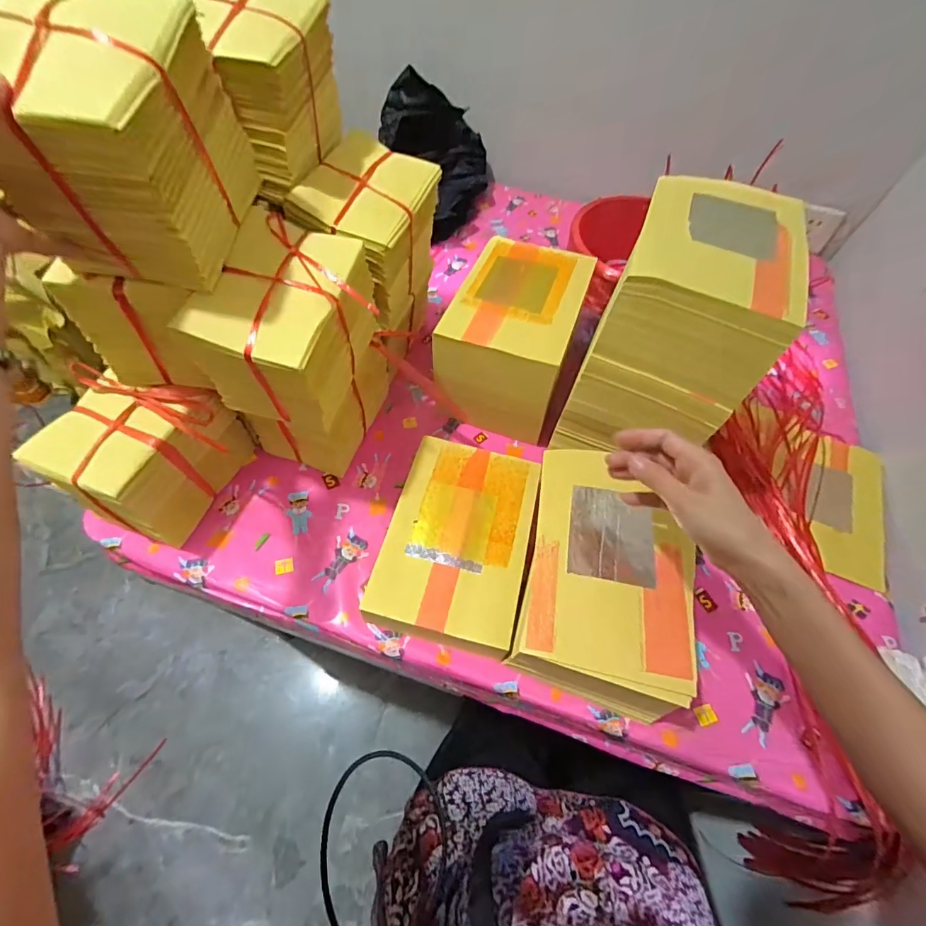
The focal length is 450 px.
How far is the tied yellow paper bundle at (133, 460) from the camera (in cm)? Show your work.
Edge pixels: (43, 427), (186, 541)
Actual size: about 21.6 cm
Size in pixels = sqrt((186 - 43)^2 + (541 - 427)^2) = 183 px
Depth = focal length * actual size / size in pixels = 450 * 21.6 / 183 = 53.1 cm
